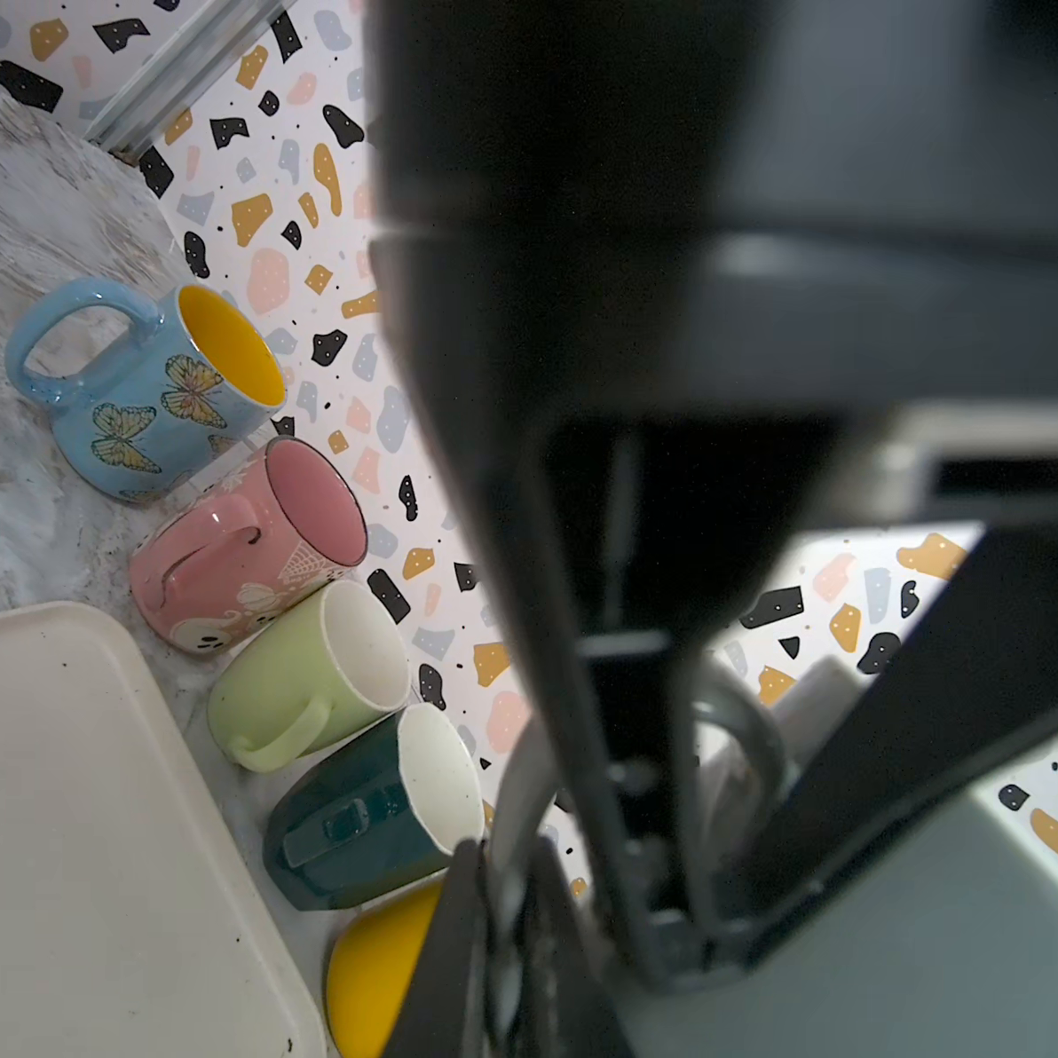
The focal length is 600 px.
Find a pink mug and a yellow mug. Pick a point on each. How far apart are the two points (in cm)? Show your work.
Pink mug: pixel (272, 534), depth ≈ 32.4 cm
Yellow mug: pixel (378, 948), depth ≈ 33.2 cm
Offset across the image ≈ 22.2 cm
Depth offset = 33.2 - 32.4 = 0.8 cm
Total distance = √(offset across the image² + depth offset²) = √(22.2² + 0.8²) = 22.2 cm
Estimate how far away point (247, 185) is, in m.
0.627
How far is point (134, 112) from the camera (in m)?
0.615
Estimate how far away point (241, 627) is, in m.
0.362
